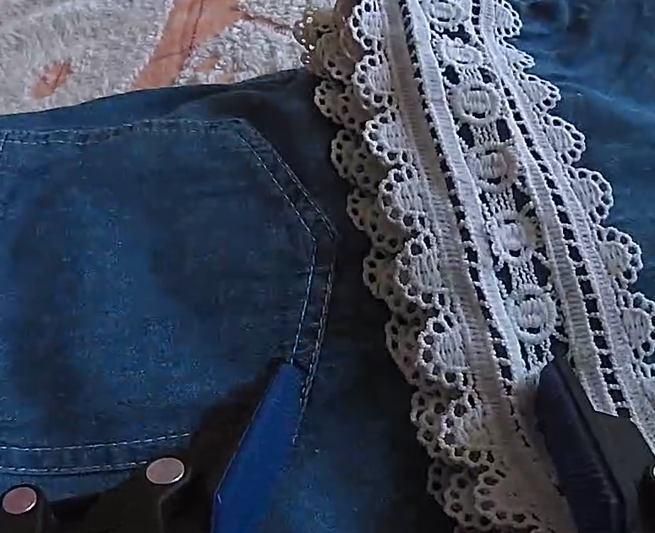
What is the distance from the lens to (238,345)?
0.13 m

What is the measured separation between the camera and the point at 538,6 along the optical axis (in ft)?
0.57

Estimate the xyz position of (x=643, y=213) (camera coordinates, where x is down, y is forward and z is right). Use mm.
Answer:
(-15, 131, 91)

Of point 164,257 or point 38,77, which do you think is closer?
point 164,257

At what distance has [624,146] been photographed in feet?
0.45

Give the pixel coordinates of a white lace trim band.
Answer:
[481, 247]

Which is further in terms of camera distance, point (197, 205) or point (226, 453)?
point (197, 205)

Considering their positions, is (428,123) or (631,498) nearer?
(631,498)

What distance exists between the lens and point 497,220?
12.2cm

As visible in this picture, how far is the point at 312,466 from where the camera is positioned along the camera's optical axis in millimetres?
112

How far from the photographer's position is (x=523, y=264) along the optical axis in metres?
0.12

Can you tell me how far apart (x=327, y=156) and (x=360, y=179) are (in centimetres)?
1.5

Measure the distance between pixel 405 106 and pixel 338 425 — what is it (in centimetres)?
8.4

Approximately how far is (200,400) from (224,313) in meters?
0.02

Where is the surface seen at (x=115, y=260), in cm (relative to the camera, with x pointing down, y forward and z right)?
(-0.1, 13.0, -5.6)

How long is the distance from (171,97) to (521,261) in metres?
0.13

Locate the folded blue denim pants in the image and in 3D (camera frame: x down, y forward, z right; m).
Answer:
[102,289], at (0.006, 0.126, -0.059)

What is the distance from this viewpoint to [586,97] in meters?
0.14

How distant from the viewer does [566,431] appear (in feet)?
0.28
